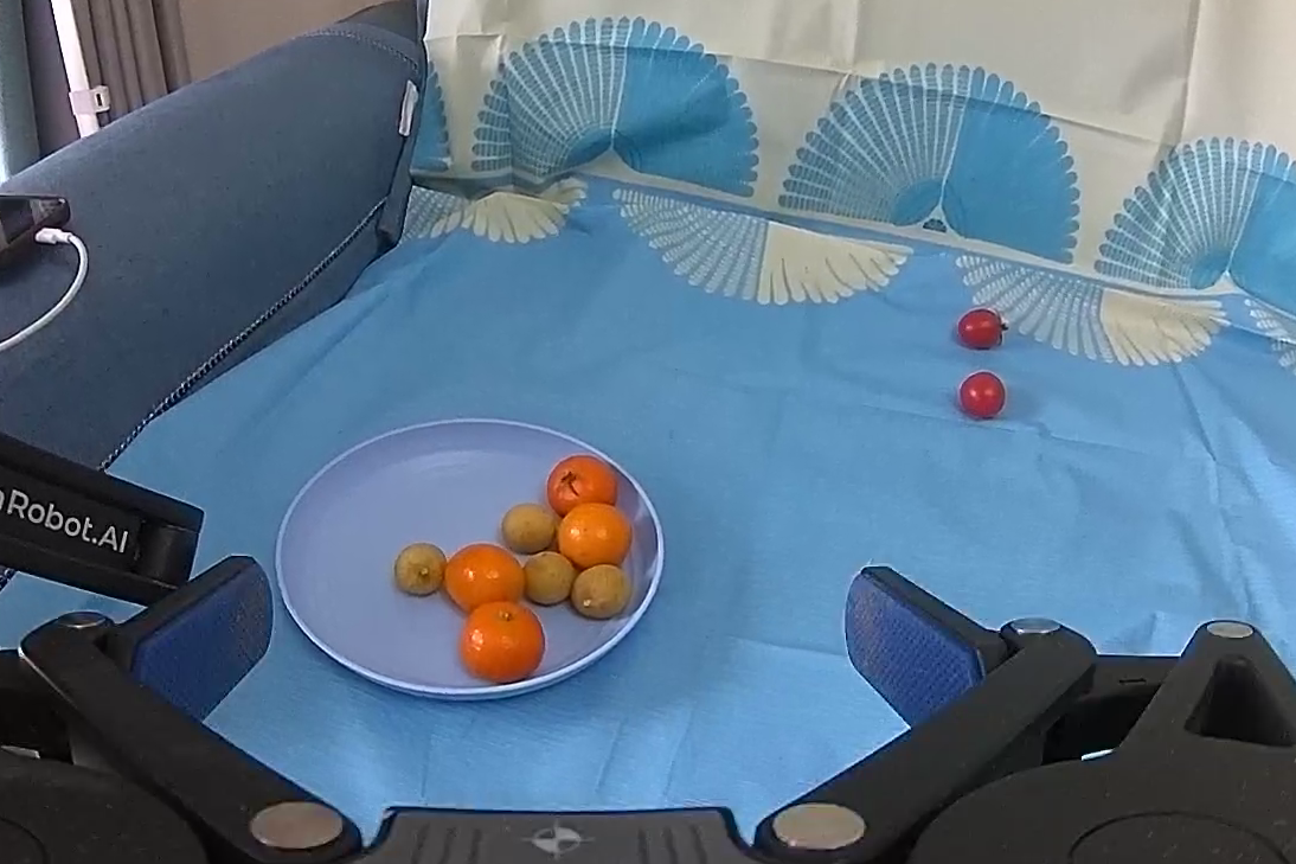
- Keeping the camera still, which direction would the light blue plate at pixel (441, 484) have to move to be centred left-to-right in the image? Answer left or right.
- Right
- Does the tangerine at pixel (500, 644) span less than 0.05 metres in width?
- Yes
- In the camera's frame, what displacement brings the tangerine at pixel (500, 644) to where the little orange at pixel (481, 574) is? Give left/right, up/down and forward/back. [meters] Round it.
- 0.01 metres left, 0.02 metres up, 0.03 metres forward
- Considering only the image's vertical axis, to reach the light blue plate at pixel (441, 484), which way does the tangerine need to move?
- Up
